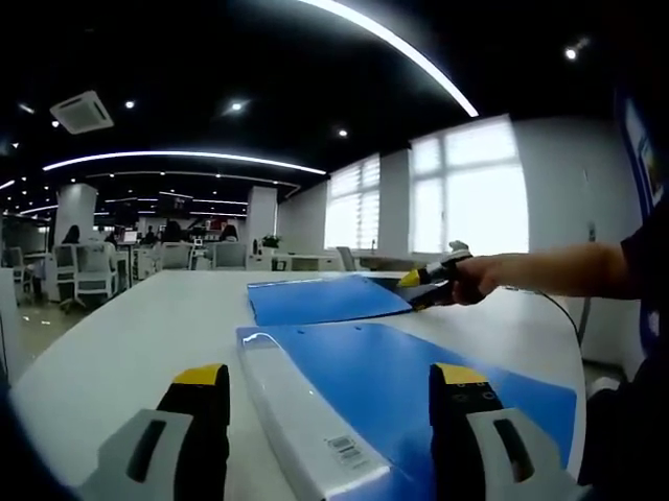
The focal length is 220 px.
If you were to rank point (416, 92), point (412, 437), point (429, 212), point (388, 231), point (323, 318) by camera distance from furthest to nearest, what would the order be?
1. point (388, 231)
2. point (429, 212)
3. point (416, 92)
4. point (323, 318)
5. point (412, 437)

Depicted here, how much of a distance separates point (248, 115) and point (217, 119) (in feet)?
1.637

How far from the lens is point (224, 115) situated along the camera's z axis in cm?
243.9

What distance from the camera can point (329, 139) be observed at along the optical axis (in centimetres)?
342.6

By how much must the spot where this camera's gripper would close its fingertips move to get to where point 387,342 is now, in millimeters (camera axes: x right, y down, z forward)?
(70, 44, 125)

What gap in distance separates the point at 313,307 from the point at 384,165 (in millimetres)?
3579

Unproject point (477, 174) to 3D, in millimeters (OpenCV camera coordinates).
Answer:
(1758, -1090, 2081)

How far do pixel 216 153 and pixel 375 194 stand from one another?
305.6cm

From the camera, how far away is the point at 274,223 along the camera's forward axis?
19.451 feet

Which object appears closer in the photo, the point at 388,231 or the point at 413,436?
the point at 413,436

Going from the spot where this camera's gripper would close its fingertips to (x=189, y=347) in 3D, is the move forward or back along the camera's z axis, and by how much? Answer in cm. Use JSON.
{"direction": "forward", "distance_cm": 9.1}

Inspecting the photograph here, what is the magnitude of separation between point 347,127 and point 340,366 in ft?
12.080

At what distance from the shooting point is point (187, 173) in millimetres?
4135

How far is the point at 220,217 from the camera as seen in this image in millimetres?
5636

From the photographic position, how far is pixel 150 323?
0.252m

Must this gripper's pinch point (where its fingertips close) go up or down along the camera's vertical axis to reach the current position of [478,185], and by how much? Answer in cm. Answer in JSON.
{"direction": "up", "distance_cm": 100.5}

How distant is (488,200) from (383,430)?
107.69 inches

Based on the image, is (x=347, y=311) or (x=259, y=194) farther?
(x=259, y=194)

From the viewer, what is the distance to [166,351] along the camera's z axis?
0.620 ft

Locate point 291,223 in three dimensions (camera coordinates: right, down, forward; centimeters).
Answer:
(-120.2, -121.0, 638.0)

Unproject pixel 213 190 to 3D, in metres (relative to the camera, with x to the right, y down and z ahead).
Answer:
(-3.454, -2.179, 5.543)

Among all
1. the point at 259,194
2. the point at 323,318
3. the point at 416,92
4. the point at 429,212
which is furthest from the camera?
the point at 259,194

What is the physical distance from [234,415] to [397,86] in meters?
3.013

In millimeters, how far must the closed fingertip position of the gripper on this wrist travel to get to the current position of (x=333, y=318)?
277

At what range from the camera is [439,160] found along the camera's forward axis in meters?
2.524

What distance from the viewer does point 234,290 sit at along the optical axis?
57.0 cm
